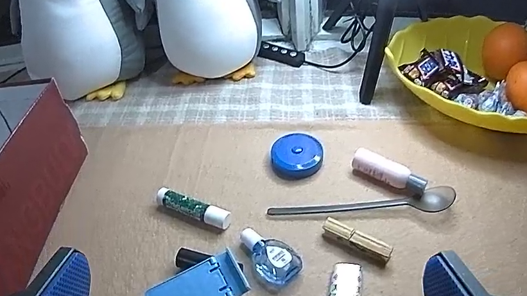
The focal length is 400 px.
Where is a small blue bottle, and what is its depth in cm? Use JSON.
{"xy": [276, 263], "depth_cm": 28.1}
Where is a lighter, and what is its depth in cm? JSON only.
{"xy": [347, 278], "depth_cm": 27.2}
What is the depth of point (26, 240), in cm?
29.6
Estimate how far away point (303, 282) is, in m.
0.28
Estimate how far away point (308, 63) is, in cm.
50.1
